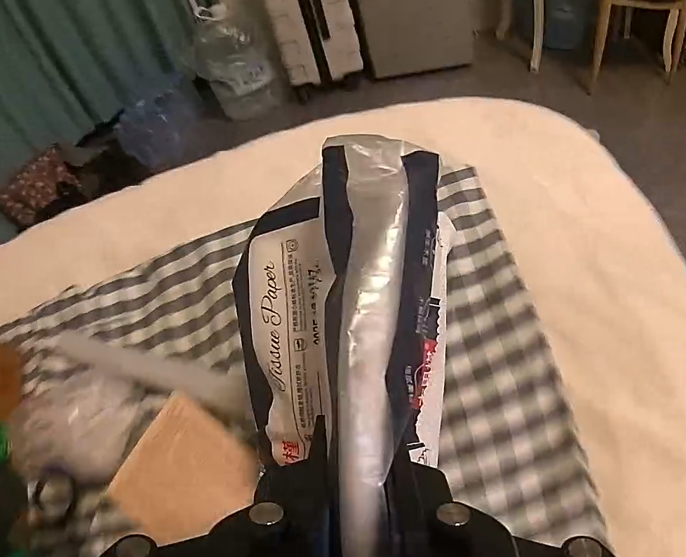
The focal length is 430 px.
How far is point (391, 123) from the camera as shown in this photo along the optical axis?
1.123 feet

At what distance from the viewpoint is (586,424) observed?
0.189 metres

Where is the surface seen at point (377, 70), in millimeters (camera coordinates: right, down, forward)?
(120, -760, 1446)

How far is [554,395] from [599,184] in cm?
16.6

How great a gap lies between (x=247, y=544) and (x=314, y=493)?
0.068 ft

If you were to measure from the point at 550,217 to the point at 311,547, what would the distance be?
25.6 cm

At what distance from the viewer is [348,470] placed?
8.5 centimetres

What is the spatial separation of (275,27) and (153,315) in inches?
51.46

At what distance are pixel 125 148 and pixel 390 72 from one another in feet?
3.341

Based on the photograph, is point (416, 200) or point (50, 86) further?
point (50, 86)

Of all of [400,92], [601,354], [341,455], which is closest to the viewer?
[341,455]

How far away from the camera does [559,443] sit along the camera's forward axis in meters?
0.188

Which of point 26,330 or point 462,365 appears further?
point 26,330

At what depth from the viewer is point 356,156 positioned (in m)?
0.120

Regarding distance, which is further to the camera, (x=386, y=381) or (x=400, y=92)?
(x=400, y=92)

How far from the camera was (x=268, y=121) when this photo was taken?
1.496 metres

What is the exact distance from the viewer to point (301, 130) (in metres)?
0.365

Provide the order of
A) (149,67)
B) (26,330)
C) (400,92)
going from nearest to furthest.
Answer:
(26,330) → (400,92) → (149,67)

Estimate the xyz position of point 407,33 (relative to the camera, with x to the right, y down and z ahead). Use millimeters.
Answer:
(213, -859, 1326)

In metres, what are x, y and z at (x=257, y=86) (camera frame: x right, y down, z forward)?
(-0.314, -0.705, 1.455)

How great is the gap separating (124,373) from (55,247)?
210mm

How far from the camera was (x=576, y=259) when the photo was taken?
239 mm

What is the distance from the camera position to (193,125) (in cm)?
155.8
